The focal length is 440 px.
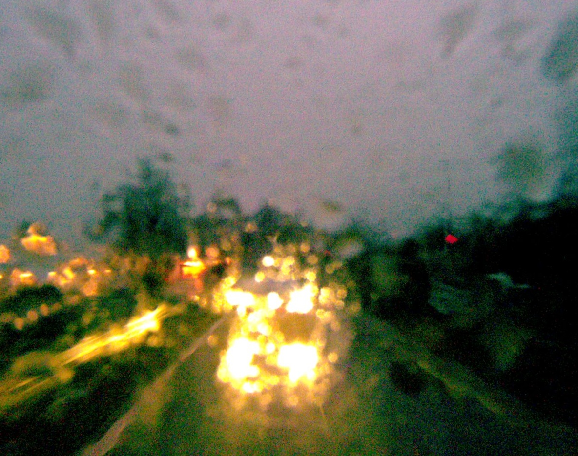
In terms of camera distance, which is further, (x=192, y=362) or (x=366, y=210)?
(x=366, y=210)

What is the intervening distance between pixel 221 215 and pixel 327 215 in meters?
33.6

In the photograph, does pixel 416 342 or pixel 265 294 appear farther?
pixel 265 294

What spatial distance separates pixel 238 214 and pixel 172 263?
12524 millimetres

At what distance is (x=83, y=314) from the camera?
2586 centimetres

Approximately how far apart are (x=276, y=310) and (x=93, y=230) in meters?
11.4

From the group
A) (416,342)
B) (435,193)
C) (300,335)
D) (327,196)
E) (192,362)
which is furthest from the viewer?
(327,196)

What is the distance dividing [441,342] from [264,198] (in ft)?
126

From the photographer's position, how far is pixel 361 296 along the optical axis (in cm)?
1821

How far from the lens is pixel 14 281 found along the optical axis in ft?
173

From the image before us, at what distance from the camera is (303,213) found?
181 feet

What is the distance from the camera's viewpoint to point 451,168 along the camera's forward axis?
3120 centimetres

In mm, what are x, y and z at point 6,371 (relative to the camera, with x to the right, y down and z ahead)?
(-9875, 5001, 14580)

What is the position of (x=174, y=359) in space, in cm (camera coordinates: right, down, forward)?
(-217, 247, 804)

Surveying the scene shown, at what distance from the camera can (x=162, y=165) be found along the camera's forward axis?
64.5ft

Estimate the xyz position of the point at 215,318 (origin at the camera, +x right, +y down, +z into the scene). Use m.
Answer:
(-2.39, 2.89, 13.85)

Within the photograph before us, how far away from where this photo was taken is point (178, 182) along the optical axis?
19335 mm

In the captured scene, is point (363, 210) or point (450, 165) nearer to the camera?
point (363, 210)

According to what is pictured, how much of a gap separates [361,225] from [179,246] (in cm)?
794

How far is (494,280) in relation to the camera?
24.9m

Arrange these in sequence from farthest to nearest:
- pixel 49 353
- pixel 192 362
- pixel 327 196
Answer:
1. pixel 327 196
2. pixel 49 353
3. pixel 192 362

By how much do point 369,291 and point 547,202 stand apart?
1554 cm

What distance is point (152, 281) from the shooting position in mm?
19429
